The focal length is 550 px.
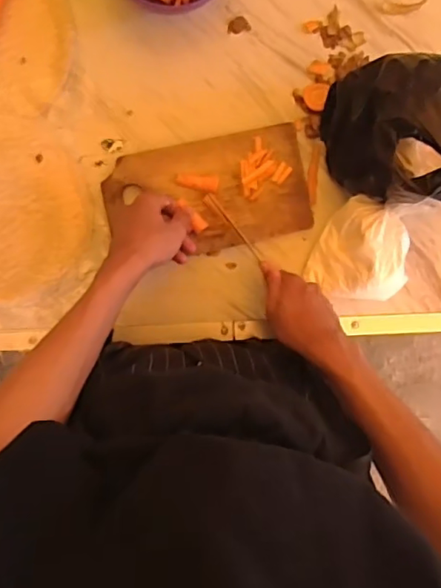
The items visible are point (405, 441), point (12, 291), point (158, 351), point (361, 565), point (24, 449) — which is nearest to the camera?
point (361, 565)

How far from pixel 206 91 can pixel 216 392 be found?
39.6 centimetres

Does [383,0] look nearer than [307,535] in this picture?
No

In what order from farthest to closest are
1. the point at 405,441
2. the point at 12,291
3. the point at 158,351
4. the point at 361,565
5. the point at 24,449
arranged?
1. the point at 12,291
2. the point at 158,351
3. the point at 405,441
4. the point at 24,449
5. the point at 361,565

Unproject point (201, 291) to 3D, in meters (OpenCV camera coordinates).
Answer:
(-0.024, -0.003, 0.688)

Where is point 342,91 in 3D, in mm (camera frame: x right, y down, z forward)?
(139, -231, 617)

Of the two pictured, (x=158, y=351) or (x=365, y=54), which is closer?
(x=158, y=351)

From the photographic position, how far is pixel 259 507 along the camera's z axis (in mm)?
308

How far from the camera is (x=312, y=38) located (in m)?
0.67

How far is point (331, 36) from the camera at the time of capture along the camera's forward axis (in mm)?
673

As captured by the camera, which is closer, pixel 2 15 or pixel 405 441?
pixel 405 441

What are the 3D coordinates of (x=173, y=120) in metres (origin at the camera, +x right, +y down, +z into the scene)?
(-0.057, -0.213, 0.664)

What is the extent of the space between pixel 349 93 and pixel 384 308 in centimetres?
26.3

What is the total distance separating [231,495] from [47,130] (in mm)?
500

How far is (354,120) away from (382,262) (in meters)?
0.17

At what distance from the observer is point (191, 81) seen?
2.165ft

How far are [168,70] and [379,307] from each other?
392 mm

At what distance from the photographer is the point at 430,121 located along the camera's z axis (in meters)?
0.50

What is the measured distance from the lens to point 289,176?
66.3 centimetres

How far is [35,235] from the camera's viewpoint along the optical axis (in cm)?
65.4

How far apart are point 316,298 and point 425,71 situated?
0.830 feet

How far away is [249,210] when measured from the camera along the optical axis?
26.39 inches

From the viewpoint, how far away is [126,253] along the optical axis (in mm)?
524
